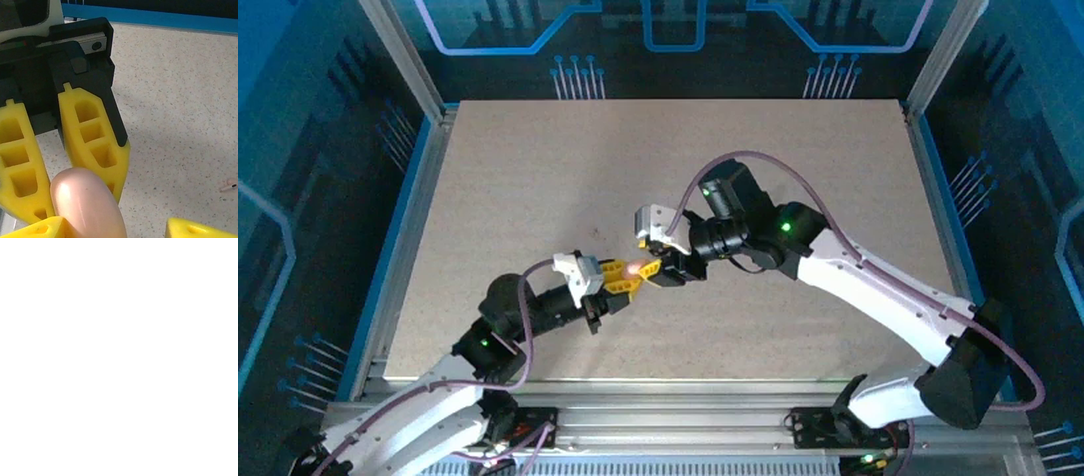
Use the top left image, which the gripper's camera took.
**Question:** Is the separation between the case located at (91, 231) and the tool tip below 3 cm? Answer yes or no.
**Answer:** yes

